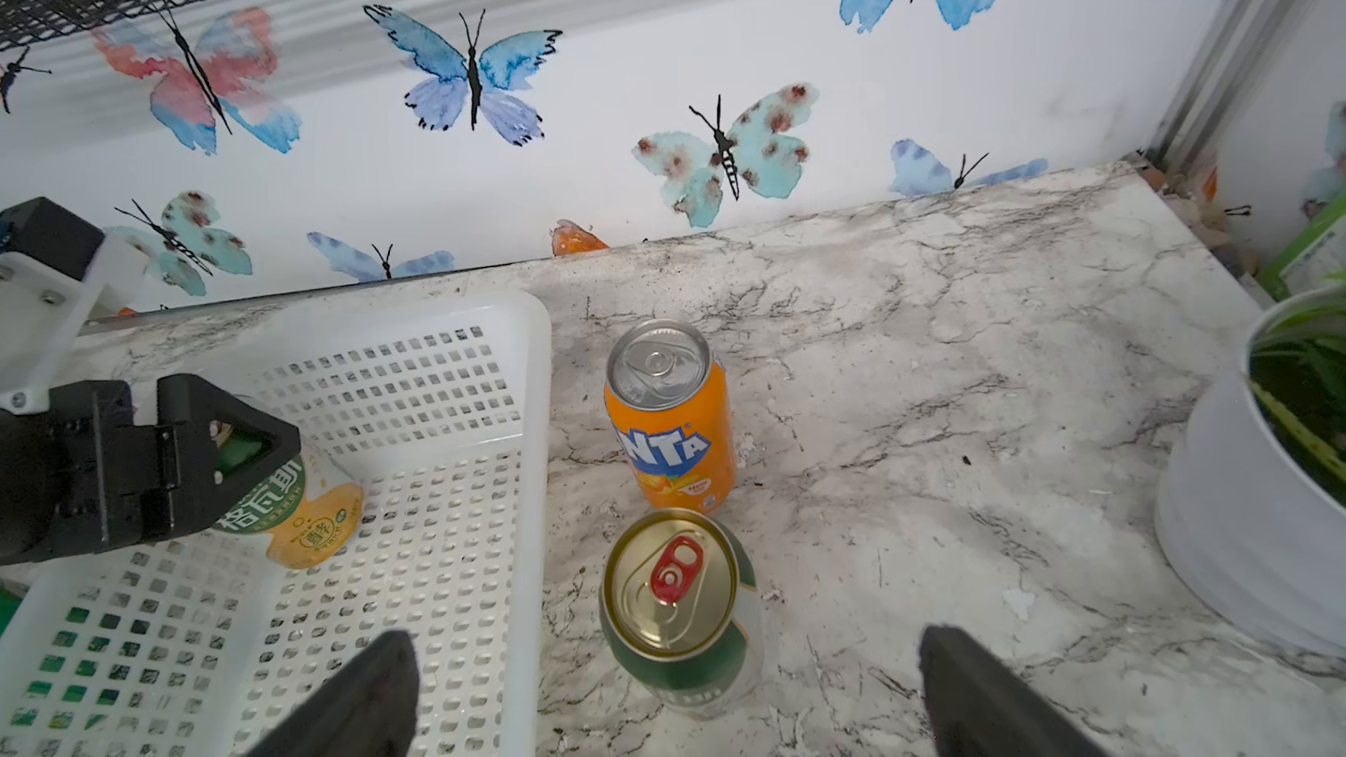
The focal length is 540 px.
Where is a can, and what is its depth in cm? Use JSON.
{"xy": [681, 607], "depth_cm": 20.5}
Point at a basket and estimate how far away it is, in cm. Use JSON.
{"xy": [165, 647], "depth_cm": 30.0}
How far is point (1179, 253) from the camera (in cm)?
39.0
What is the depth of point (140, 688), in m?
0.284
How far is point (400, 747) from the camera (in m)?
0.094
